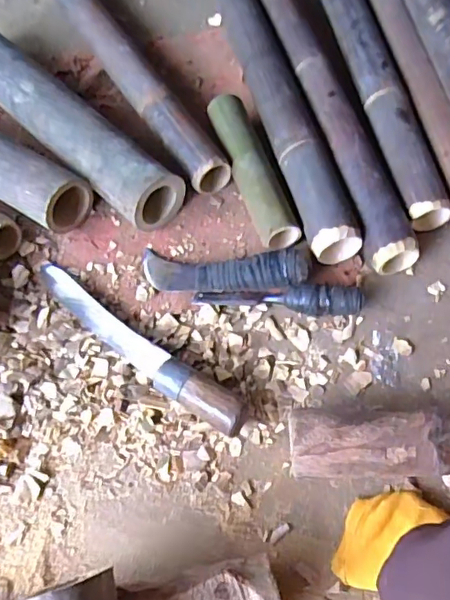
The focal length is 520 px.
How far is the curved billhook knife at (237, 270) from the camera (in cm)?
64.1
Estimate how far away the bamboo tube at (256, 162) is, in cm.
69.5
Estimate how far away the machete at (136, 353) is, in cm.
60.6
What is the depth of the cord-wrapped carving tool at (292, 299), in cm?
62.5
